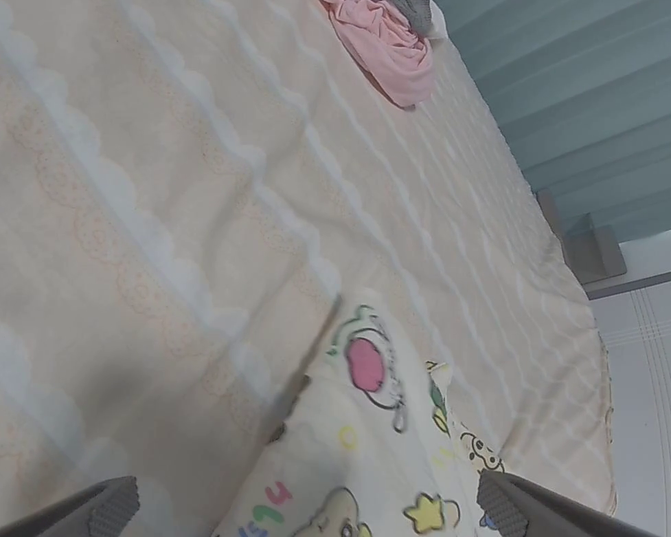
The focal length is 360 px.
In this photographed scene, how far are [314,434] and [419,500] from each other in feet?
0.255

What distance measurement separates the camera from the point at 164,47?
17.8 cm

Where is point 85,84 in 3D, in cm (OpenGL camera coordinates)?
(-11.6, 9.1, -13.7)

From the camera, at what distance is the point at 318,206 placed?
0.773ft

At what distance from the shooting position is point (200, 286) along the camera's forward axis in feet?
0.512

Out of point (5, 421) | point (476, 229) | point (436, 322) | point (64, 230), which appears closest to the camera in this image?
point (5, 421)

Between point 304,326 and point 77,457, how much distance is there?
0.422ft

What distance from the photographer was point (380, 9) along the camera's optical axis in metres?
0.348

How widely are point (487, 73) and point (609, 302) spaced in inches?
37.87

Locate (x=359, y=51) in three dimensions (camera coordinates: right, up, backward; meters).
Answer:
(0.028, 0.232, -0.354)

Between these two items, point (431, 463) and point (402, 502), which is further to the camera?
point (431, 463)

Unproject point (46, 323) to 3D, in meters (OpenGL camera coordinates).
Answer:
(-0.104, -0.018, -0.103)

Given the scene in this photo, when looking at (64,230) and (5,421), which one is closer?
(5,421)

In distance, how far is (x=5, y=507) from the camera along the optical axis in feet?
0.226

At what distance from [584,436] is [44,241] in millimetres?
764

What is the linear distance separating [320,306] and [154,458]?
0.404 feet

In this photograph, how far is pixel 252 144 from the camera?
0.678 feet

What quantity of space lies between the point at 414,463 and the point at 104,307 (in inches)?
6.59

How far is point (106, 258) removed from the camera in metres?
0.127

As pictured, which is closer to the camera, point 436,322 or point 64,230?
point 64,230

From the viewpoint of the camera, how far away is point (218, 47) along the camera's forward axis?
0.211 m

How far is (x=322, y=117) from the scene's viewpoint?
10.87 inches

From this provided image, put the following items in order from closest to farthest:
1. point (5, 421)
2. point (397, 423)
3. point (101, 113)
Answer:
point (5, 421) → point (101, 113) → point (397, 423)
